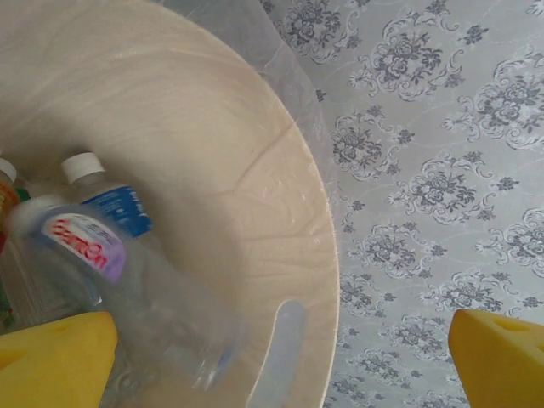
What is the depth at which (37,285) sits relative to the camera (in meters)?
0.266

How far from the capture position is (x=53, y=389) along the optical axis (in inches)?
2.74

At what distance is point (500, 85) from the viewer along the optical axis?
9.36 inches

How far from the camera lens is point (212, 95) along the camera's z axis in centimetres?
22.2

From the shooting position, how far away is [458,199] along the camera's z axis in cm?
28.8

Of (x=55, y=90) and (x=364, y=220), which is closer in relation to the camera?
(x=55, y=90)

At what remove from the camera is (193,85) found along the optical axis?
0.215 meters

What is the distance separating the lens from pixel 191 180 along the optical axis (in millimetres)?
299

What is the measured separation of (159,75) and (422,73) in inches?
7.74

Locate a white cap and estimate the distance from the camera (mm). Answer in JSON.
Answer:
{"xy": [83, 167], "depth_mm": 295}

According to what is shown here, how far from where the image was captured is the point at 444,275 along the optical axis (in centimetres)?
32.8

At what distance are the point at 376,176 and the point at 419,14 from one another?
0.136m

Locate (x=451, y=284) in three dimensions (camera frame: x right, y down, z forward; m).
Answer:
(0.174, 0.079, 0.327)

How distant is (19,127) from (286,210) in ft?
0.667

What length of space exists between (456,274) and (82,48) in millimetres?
345

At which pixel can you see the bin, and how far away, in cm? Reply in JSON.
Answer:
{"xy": [255, 212], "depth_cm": 28.4}

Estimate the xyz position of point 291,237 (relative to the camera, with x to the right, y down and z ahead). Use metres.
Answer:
(0.013, 0.026, 0.267)

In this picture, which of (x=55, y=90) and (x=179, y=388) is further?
(x=179, y=388)

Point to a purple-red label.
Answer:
[90,246]

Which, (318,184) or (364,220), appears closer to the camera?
(318,184)
